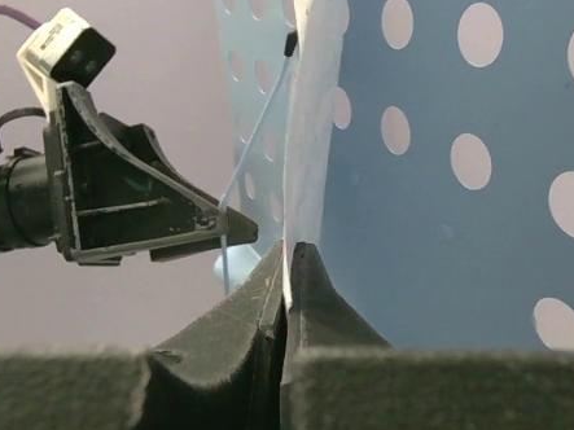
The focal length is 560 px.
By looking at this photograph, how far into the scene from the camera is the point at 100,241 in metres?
0.321

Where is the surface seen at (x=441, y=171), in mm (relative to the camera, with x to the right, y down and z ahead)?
(58, -16, 207)

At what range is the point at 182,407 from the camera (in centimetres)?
4.4

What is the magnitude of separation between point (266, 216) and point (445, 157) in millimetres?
192

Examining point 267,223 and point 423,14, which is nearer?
point 423,14

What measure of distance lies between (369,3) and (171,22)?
0.579 m

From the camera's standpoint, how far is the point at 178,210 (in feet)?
1.057

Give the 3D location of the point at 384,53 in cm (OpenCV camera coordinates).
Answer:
(3.9, -6.4, 21.9)

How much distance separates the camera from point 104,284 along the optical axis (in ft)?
2.647

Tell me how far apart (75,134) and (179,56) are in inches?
18.51

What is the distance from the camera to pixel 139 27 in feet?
2.366

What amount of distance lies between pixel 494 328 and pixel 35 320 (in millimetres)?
708

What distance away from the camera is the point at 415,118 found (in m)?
0.213

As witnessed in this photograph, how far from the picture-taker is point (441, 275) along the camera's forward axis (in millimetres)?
225

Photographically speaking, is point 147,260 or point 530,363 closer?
point 530,363

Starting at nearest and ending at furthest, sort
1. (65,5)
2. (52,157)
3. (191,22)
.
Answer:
(52,157) < (65,5) < (191,22)

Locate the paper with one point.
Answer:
(315, 69)

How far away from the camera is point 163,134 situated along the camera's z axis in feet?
2.561
